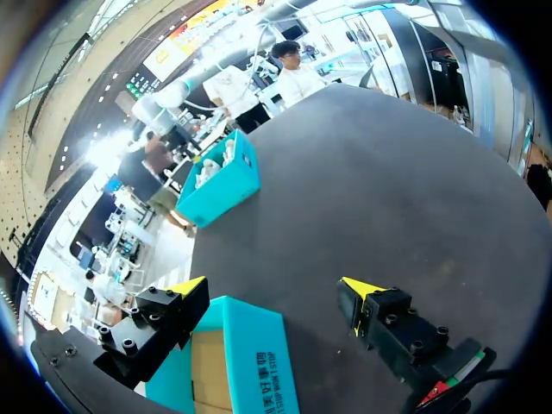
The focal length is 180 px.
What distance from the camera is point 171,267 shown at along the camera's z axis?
239.1 cm

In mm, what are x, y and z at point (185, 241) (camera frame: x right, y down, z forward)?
(-1382, 474, 2571)

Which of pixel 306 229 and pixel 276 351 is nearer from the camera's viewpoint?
pixel 276 351

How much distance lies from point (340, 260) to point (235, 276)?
26.5 cm

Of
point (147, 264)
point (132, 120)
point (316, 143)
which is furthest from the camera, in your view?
point (132, 120)

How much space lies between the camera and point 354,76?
2.845 m

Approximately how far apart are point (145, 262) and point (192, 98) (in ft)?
17.024

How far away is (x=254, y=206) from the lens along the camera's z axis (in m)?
0.570

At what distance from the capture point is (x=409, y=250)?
0.240m

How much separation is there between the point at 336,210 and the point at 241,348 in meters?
0.320

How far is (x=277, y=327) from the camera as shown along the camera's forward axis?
0.271m

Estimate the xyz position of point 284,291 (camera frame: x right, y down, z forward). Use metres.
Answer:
(0.020, 0.158, 0.338)

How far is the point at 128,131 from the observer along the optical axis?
486.9 cm

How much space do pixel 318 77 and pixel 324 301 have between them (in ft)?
5.298

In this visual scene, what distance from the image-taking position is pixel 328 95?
81.9 cm

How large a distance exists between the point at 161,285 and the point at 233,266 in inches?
104.19

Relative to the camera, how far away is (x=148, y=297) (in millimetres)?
63

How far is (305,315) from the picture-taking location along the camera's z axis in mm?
282

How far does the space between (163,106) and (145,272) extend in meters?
3.791

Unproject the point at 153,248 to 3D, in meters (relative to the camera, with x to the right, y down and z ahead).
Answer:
(-2.738, 0.848, 3.418)

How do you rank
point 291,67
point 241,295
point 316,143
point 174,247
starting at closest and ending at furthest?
point 241,295, point 316,143, point 291,67, point 174,247

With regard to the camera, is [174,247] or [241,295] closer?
[241,295]

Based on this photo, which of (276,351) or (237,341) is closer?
(237,341)
